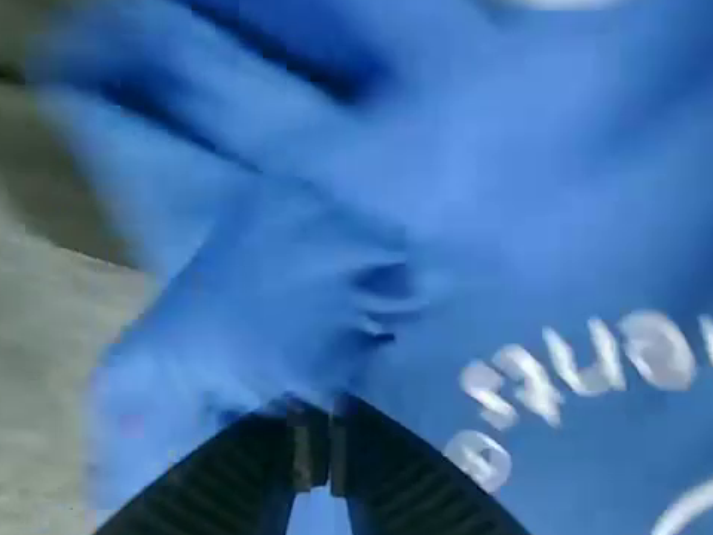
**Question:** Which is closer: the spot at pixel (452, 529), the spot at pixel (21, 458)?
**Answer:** Going with the spot at pixel (452, 529).

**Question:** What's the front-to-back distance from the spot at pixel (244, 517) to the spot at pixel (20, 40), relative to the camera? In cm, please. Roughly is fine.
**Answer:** 3 cm farther.

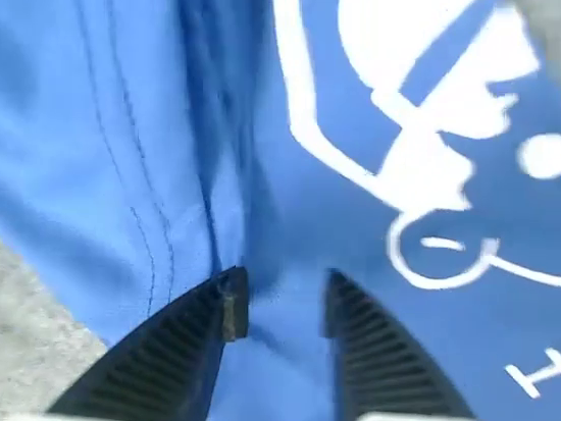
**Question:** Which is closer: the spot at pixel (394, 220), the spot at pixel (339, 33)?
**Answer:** Going with the spot at pixel (339, 33).

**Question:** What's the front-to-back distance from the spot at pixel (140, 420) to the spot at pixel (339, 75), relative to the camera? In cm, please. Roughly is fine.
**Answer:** 3 cm farther.

